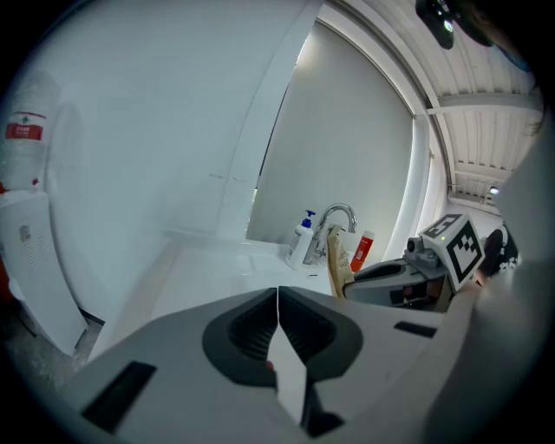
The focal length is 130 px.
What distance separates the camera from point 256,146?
38.6 centimetres

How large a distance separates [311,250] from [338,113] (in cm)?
77.3

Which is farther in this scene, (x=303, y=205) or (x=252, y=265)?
(x=303, y=205)

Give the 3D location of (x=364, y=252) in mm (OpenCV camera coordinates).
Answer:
(418, 149, 557)

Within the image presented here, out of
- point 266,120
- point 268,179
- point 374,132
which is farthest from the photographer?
point 374,132

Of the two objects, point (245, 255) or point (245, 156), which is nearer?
point (245, 156)

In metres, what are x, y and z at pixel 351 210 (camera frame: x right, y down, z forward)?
(0.228, -0.037, 0.374)

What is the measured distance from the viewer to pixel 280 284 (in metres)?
0.357

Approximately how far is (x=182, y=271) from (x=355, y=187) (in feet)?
3.141

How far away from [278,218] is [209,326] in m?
0.574

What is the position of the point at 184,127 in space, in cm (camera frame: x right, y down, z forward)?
(-28.2, -28.4, 29.2)

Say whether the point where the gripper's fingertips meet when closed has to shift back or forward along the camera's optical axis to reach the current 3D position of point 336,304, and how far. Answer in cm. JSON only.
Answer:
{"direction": "back", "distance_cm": 4.0}

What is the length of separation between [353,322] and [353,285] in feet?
0.399

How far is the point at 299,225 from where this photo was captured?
43.9 centimetres

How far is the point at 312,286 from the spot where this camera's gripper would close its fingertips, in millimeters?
326

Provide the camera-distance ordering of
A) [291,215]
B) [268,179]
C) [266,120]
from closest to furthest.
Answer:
[266,120] → [268,179] → [291,215]

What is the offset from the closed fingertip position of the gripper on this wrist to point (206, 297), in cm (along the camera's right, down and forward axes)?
(-15.6, 10.4, 12.0)

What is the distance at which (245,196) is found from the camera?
1.370ft

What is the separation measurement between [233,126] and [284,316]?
0.477 m

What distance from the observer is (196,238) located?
36.7 centimetres

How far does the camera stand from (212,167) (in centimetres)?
35.8

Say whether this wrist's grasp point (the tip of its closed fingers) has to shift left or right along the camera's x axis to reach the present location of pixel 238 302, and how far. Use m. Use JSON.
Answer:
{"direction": "left", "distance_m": 0.035}

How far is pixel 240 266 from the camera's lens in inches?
14.76

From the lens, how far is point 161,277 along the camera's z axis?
0.726ft

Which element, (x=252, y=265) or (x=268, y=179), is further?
(x=268, y=179)

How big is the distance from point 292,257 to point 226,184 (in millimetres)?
323

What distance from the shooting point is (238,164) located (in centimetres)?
38.2
